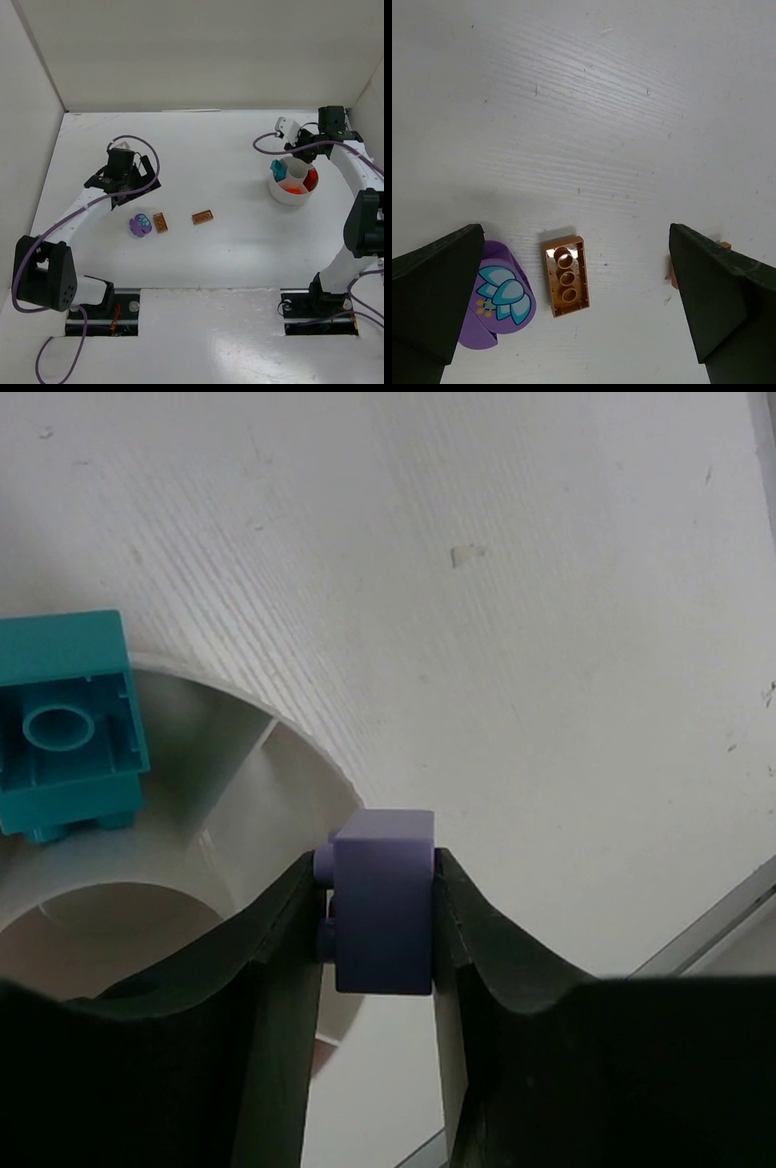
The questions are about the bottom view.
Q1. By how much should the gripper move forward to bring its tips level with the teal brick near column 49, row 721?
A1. 16 millimeters

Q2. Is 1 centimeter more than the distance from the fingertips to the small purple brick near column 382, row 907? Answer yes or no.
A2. No

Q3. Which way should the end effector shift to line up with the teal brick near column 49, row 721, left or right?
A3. Left

